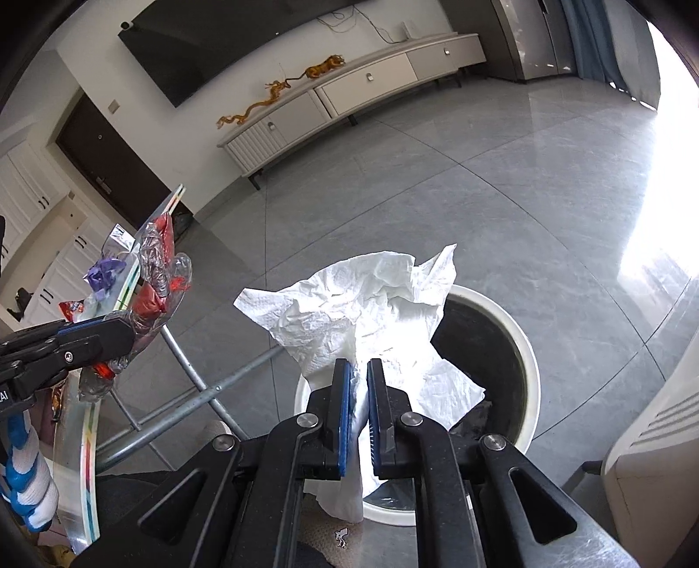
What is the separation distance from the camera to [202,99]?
3.776ft

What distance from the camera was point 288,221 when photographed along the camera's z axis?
1063 mm

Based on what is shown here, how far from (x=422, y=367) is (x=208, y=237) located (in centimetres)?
172.1

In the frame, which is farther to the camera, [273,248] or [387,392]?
[273,248]

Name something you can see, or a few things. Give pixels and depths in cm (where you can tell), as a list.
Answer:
- purple scrap [105,271]
- wrapper [157,271]
- crumpled white tissue [350,306]: 12.9 cm

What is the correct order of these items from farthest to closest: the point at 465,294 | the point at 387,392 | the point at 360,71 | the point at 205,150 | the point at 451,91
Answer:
the point at 205,150
the point at 451,91
the point at 360,71
the point at 465,294
the point at 387,392

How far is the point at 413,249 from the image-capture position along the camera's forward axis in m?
0.679

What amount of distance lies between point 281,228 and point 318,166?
472mm

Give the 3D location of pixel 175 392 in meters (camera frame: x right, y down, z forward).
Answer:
(-0.687, 0.360, 0.818)

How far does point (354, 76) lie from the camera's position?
3.715ft

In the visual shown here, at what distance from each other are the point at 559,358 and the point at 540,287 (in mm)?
160

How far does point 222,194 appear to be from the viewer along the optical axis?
1700 millimetres

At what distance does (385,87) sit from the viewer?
1.215 meters

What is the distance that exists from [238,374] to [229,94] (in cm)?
170.0

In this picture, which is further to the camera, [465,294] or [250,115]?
[250,115]

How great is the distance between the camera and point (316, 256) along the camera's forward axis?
2.758ft

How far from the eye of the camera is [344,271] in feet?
0.447

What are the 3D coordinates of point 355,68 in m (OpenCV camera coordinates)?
(-0.001, -1.278, 1.099)
